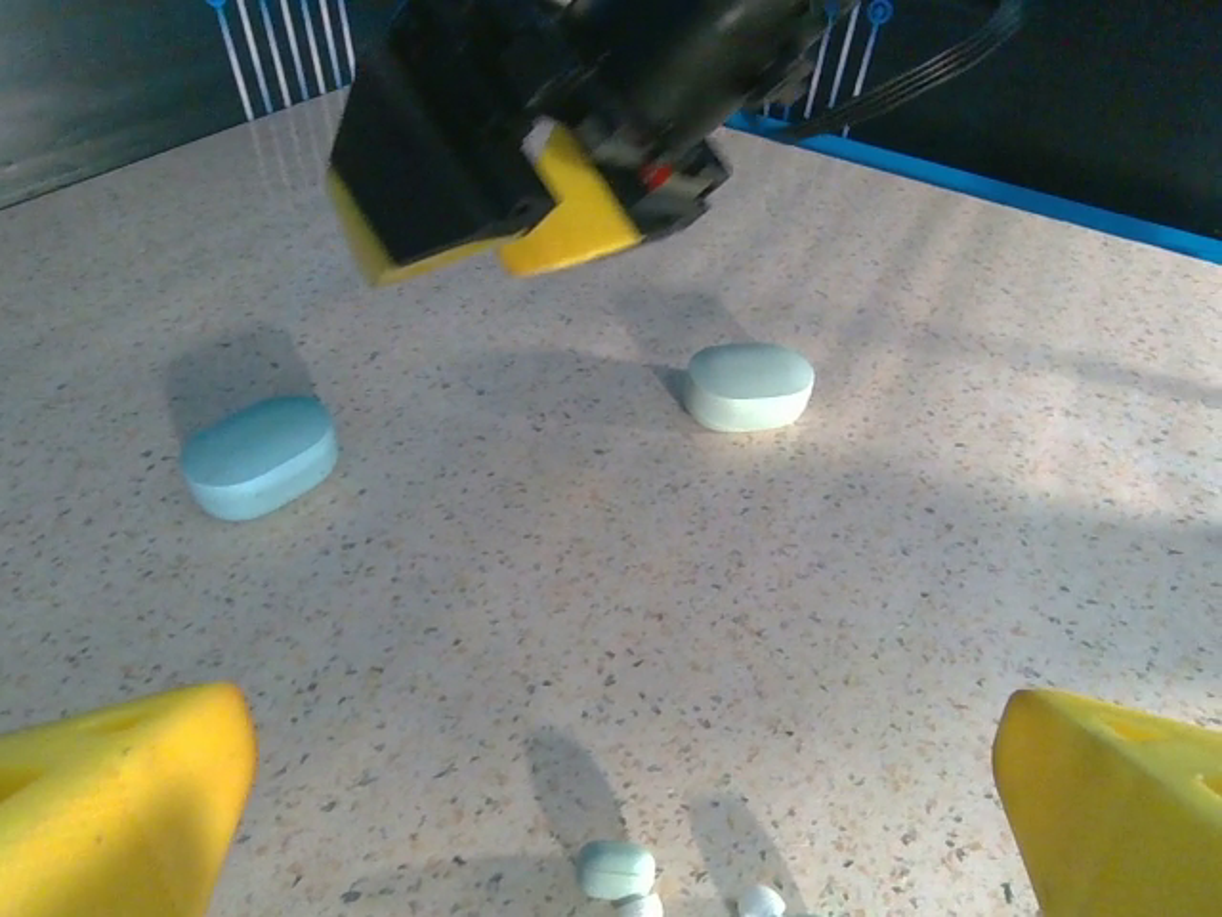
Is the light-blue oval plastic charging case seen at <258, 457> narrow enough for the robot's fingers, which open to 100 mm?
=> Yes.
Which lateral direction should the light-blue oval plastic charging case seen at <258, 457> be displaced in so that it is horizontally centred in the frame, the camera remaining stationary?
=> Right.
